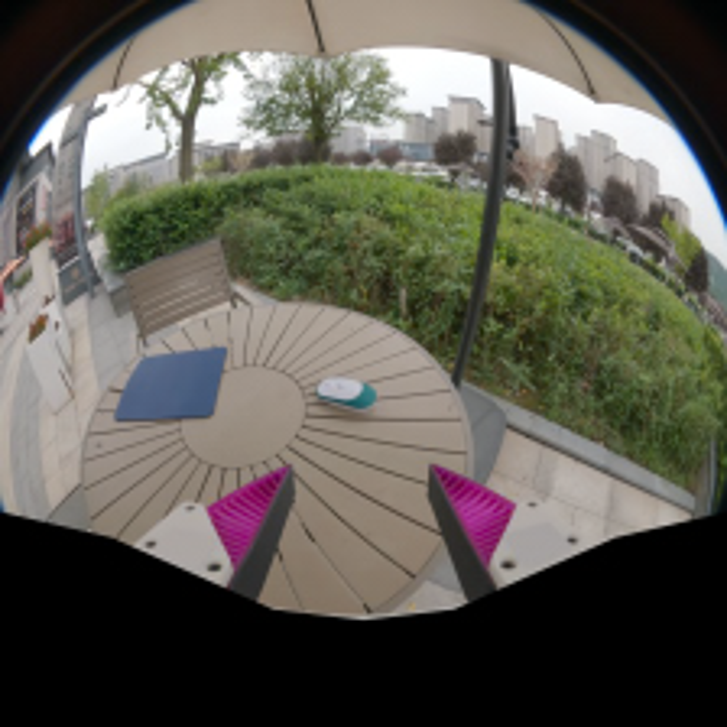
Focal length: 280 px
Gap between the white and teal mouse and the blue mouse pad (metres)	0.193 meters
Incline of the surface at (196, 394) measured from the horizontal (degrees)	0°
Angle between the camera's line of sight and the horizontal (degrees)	39°
